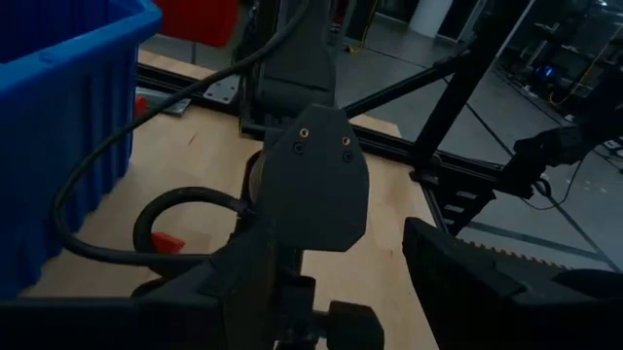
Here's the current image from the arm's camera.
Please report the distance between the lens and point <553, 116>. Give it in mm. I'd estimate 4483 millimeters.
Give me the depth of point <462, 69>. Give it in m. Close to 0.528 meters.
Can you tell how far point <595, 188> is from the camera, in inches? Around 117.7 inches.
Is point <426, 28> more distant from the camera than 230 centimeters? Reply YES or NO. YES
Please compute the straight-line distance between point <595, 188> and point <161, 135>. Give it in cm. Approximately 386.4 centimeters.
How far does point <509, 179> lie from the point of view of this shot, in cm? It's 68.2 centimeters away.
